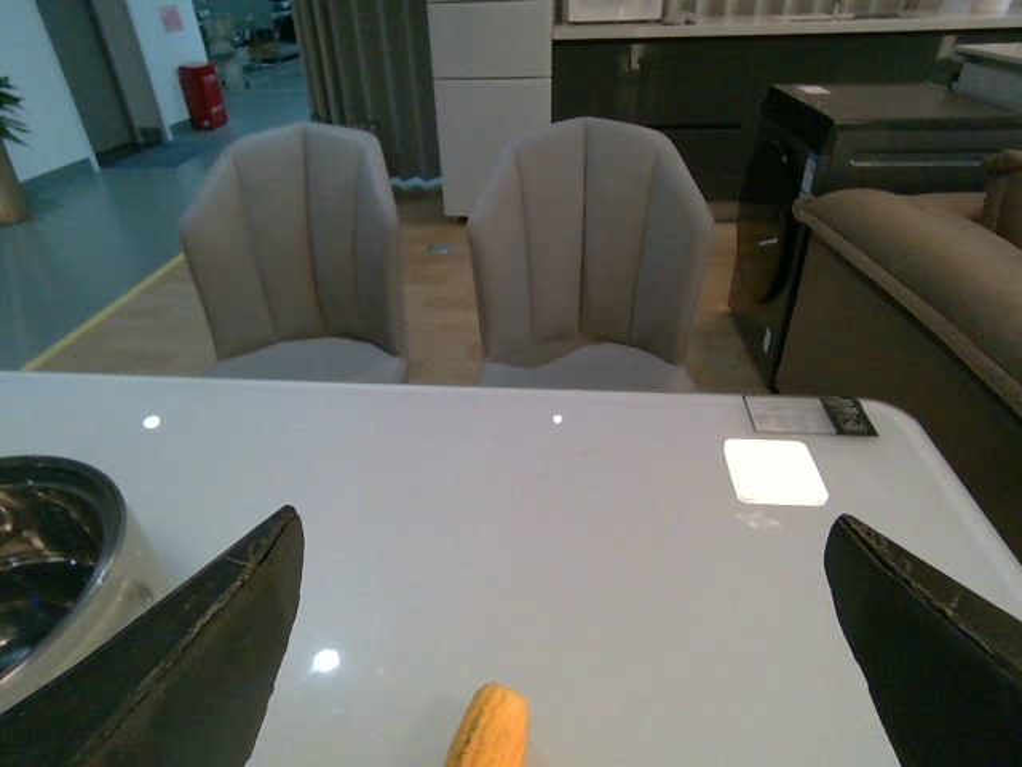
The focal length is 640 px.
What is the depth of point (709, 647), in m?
0.484
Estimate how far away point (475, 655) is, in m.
0.474
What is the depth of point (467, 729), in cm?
38.5
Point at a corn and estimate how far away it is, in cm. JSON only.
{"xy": [491, 739], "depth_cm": 37.7}
